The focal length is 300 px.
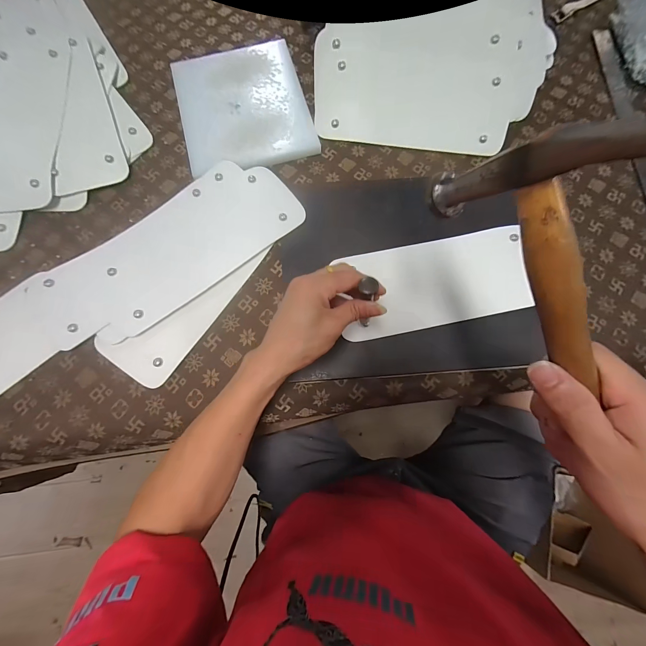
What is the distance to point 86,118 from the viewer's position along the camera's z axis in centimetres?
44.9

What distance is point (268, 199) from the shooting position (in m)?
0.431

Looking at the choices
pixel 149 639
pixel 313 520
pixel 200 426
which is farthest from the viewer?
pixel 313 520

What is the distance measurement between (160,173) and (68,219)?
0.491ft

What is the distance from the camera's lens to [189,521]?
0.918 feet

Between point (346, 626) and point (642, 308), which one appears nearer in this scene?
point (346, 626)

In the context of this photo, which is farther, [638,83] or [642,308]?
[638,83]

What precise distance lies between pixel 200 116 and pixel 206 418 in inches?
18.22

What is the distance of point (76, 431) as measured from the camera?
367 millimetres

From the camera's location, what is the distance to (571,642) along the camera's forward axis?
0.719ft

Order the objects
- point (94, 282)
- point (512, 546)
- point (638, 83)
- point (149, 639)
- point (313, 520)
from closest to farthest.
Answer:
point (149, 639) < point (313, 520) < point (94, 282) < point (512, 546) < point (638, 83)

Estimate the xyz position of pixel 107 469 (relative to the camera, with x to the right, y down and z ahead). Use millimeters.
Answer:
(-755, 513, 1038)

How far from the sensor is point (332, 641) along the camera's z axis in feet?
0.591

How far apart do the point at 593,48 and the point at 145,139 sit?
2.515ft

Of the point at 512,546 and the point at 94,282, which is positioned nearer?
the point at 94,282

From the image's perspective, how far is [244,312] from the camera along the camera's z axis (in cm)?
40.7

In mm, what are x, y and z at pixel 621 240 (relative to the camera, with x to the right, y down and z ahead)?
(428, -118, 424)

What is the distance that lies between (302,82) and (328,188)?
0.209m

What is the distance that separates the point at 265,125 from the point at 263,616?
57.5cm

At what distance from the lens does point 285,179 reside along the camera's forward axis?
45.7 cm

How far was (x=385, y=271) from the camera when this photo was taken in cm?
40.2

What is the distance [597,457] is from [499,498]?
335 millimetres

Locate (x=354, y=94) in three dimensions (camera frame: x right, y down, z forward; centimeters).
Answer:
(5.7, -41.1, 53.4)
